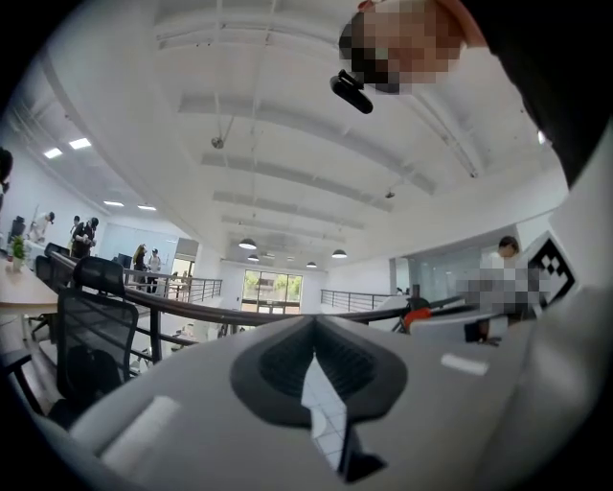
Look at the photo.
nearer to lens (the spot at pixel 258,264 / the spot at pixel 308,135) = spot at pixel 308,135
3D distance between the spot at pixel 323,217 and the spot at pixel 391,123 (m) = 3.58
straight-line distance the spot at pixel 426,225 to the spot at pixel 247,164 (m) = 5.00
nearer to lens (the spot at pixel 323,217 / the spot at pixel 247,164) = spot at pixel 247,164
the spot at pixel 391,123 observed depth (m) = 1.75
distant one of the spot at pixel 426,225, the spot at pixel 294,222 = spot at pixel 294,222
distance the spot at pixel 258,264 to the spot at pixel 294,222 (m) = 2.71
